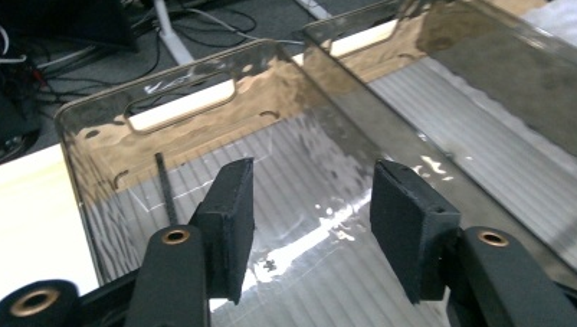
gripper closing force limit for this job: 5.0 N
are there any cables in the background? yes, there are some.
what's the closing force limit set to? it's 5.0 N
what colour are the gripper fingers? they're black.
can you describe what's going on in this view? the gripper's two fingers are open over a see-through plastic bin with a thin dark object inside near its left side. a second similar bin sits next to it on the right. there are cables on the floor in the background.
What's the depth to point x=295, y=264? 21.3 centimeters
